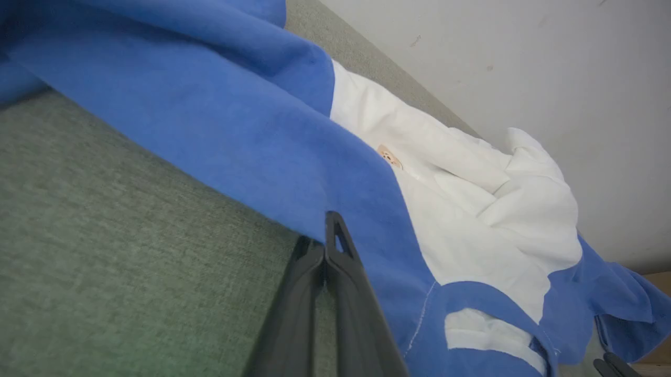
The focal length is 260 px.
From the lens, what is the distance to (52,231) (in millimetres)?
90

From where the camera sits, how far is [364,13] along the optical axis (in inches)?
16.40

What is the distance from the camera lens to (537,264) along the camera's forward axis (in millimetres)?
238

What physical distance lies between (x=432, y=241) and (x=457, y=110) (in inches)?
16.84

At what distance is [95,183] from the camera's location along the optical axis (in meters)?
0.102

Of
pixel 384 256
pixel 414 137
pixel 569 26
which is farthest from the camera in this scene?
pixel 569 26

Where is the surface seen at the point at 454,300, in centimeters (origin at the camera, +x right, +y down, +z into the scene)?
(7.9, 7.7, 16.9)

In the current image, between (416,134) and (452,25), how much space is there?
1.040ft

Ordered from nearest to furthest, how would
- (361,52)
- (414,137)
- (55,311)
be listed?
1. (55,311)
2. (414,137)
3. (361,52)

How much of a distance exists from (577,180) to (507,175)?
0.521 meters

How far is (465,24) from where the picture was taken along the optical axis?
1.292ft

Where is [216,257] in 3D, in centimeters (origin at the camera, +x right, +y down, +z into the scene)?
(-5.2, 3.3, 11.4)

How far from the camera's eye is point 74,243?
9.2 centimetres

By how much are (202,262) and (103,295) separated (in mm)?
34

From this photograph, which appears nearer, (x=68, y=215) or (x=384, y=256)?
(x=68, y=215)

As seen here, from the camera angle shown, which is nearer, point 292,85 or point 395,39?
point 292,85

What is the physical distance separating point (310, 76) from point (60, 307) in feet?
0.510

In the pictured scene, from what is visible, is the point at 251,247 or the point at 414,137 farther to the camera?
the point at 414,137

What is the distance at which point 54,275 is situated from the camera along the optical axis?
8.7 centimetres

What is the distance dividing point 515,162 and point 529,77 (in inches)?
11.23

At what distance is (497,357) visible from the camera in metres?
0.170

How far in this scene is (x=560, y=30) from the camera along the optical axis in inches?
14.42

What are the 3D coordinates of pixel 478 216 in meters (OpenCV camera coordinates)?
(0.119, 0.027, 0.212)
